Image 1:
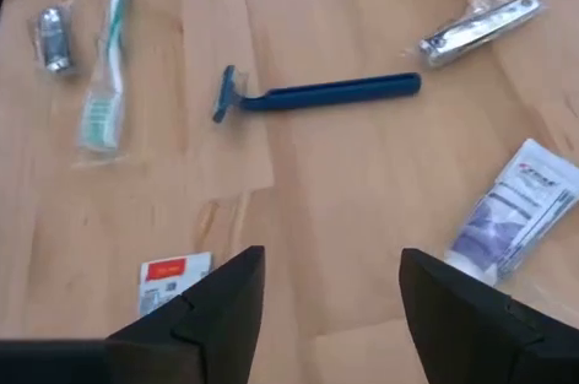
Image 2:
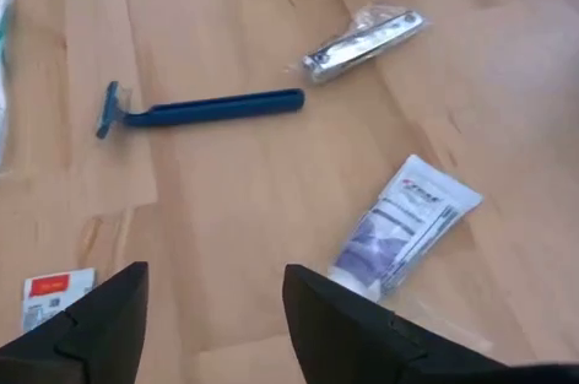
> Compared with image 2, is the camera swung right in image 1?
No
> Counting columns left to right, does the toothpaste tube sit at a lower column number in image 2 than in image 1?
Yes
